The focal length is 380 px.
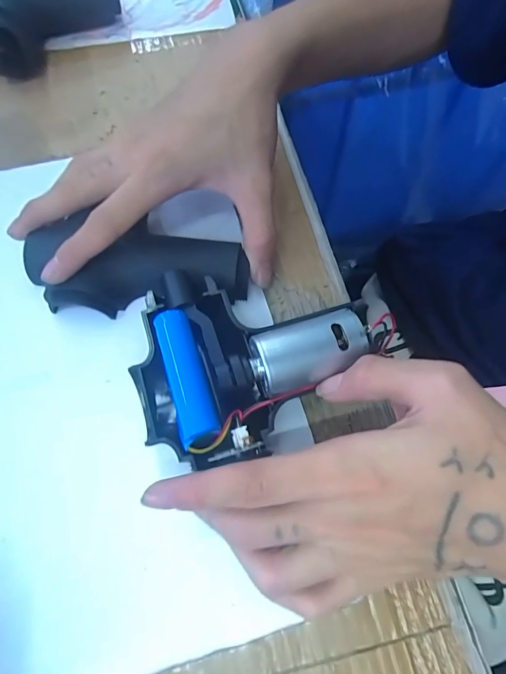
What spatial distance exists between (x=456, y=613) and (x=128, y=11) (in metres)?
0.522

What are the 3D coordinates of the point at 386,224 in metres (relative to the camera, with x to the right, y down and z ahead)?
(0.195, -0.164, 0.557)

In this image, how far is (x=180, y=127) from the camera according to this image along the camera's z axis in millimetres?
213

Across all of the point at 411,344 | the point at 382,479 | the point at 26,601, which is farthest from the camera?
the point at 411,344

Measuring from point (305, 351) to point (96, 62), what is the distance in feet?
1.046

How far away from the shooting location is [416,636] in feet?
0.605

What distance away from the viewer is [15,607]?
0.608 ft

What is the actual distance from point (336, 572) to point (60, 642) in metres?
0.135

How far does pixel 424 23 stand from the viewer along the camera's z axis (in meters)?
0.270

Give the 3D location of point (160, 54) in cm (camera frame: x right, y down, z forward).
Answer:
(-8.1, -24.8, 33.5)

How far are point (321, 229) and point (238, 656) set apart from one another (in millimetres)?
251

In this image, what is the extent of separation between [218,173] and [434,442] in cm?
17.8

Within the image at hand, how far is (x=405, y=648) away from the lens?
0.598ft

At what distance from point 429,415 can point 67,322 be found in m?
0.212

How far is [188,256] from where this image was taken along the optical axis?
0.800ft

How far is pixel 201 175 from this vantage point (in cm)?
21.8

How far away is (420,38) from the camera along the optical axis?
10.95 inches

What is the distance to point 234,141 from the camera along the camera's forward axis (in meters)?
0.216

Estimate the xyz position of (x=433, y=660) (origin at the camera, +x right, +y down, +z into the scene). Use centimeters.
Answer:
(8.6, 15.4, 18.1)

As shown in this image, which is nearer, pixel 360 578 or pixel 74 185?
pixel 360 578

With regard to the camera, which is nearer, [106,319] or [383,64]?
[106,319]

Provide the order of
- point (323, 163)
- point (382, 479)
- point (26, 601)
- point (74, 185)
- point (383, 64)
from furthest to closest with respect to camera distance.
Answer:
point (323, 163) > point (383, 64) > point (74, 185) > point (26, 601) > point (382, 479)

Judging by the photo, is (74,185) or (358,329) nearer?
(358,329)
